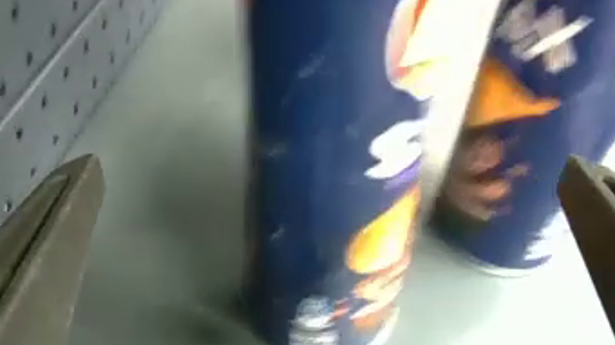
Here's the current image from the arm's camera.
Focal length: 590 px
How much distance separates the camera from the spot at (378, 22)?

Close to 5.3 inches.

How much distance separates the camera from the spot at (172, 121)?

Close to 14.7 inches.

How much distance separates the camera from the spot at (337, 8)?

Close to 5.2 inches.

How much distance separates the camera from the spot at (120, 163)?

Close to 13.7 inches.

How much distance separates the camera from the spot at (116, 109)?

Close to 15.2 inches.

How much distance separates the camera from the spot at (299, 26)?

Close to 5.5 inches.

